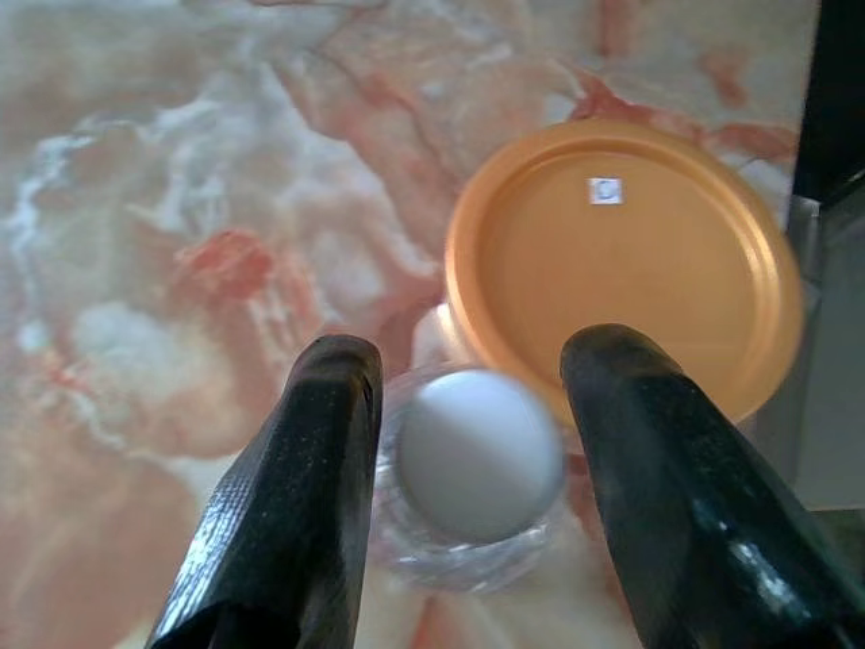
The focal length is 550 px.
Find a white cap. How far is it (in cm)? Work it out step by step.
Location: (479, 446)
Edges: (480, 369), (480, 542)
Apparent span = 542 - 369 = 173 px
True span: about 2.8 cm
Depth = focal length * true span / apparent span = 550 * 2.8 / 173 = 8.9 cm
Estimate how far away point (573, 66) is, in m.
0.303
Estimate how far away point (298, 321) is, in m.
0.237
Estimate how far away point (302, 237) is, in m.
0.252
